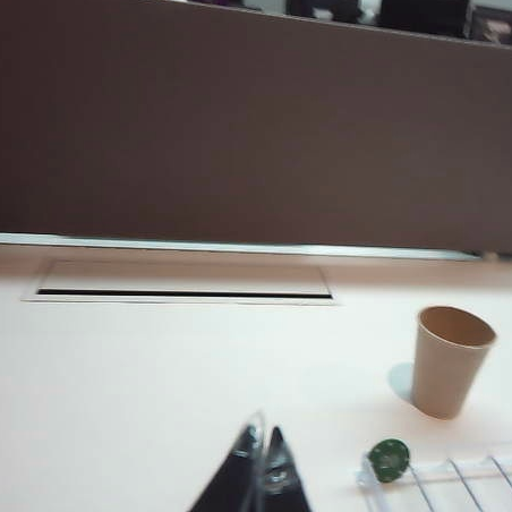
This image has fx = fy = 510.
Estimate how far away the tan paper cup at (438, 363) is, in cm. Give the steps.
Real size ~ 10.8 cm
Edge pixels: (417, 407), (464, 312)
Size in the image = sqrt((464 - 417)**2 + (407 - 312)**2) = 106 px
Depth = focal length * real size / size in the image = 510 * 10.8 / 106 = 52.0 cm
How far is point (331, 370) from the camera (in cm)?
55.9
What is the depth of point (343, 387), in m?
0.535
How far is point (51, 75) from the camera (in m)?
0.640
